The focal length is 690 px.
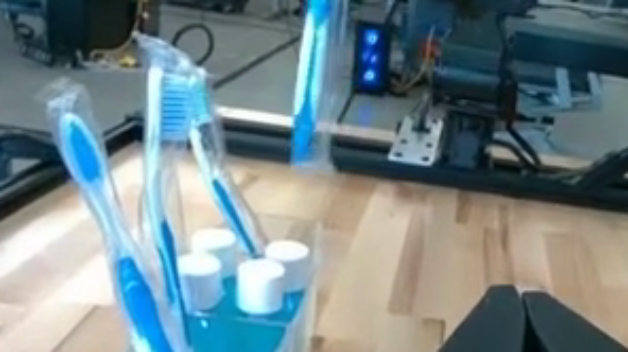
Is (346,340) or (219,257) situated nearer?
(219,257)

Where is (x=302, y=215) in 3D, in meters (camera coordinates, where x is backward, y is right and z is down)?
(-0.678, -0.008, 0.038)

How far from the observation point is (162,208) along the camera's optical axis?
309 mm

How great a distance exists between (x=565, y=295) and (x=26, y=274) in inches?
16.30

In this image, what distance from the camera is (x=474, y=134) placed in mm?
756

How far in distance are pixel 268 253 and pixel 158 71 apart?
0.112 metres

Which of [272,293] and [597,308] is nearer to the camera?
[272,293]

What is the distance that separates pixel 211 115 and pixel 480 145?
0.486 metres

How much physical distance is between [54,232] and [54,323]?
5.48 inches

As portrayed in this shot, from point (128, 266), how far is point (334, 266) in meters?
0.297

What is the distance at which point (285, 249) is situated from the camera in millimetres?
378

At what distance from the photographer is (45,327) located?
0.484 meters

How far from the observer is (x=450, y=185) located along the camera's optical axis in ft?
2.503

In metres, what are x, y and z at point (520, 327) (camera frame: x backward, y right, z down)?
(-0.086, 0.027, 0.020)

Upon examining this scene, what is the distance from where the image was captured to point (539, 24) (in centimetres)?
108.6

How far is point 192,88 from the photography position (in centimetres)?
31.8

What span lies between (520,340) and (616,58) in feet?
3.492

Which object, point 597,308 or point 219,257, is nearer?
point 219,257

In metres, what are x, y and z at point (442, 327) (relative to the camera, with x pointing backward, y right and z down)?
(-0.502, 0.096, 0.113)

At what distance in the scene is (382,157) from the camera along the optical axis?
30.94 inches

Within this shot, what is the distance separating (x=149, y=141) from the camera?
307 millimetres
